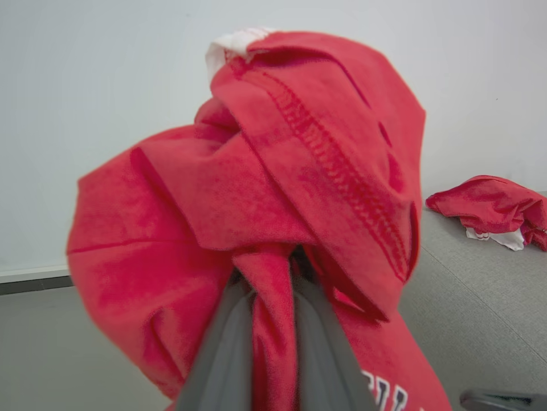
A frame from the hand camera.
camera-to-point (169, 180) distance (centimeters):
8.7
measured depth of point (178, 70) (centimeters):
53.0
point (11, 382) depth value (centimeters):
48.3
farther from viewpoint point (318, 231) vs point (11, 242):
point (11, 242)
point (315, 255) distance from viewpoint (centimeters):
8.5
